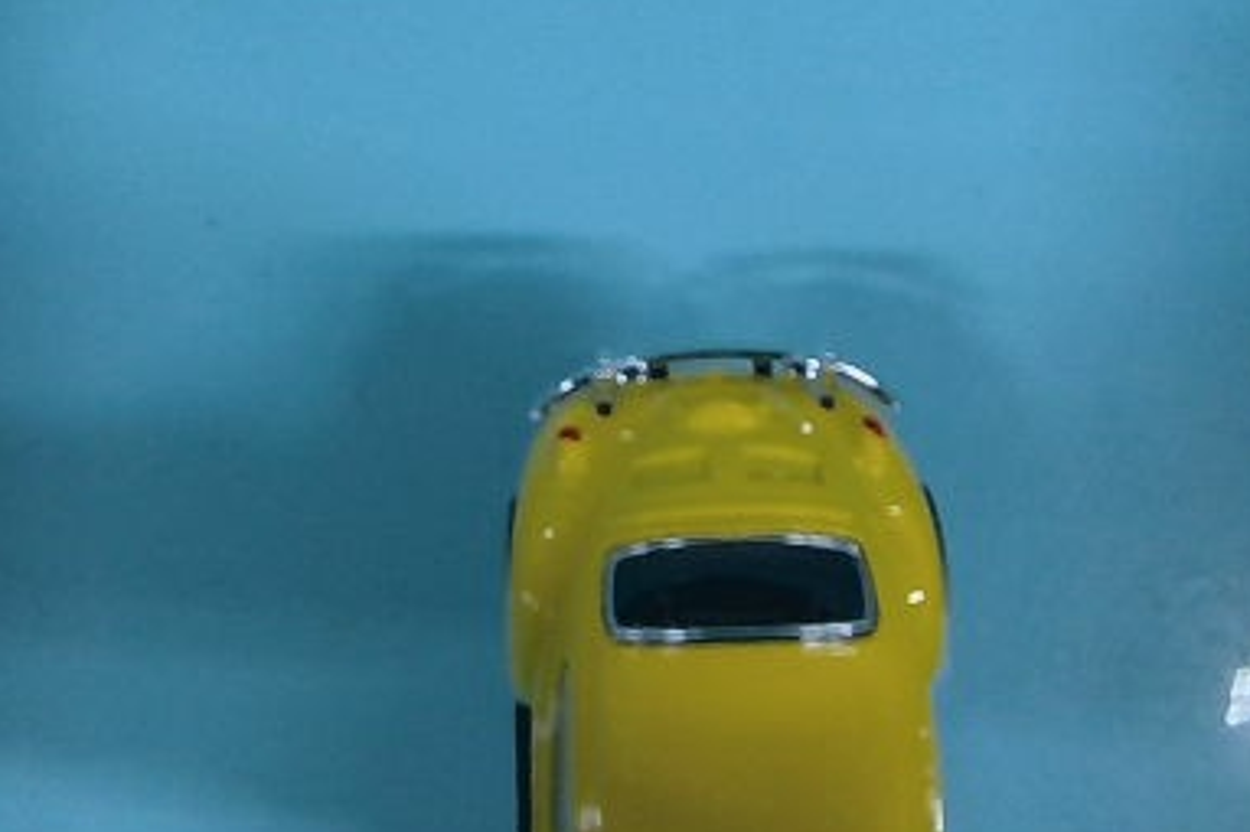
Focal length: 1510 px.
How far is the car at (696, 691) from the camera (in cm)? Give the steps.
Actual size ≈ 4.0 cm
Endpoints: (514, 691), (931, 691)
Size in pixels = 931 - 514 = 417 px
Depth = focal length · actual size / size in pixels = 1510 · 4.0 / 417 = 14.5 cm
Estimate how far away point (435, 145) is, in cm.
20.9
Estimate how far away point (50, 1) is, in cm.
20.9
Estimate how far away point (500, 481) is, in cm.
20.8
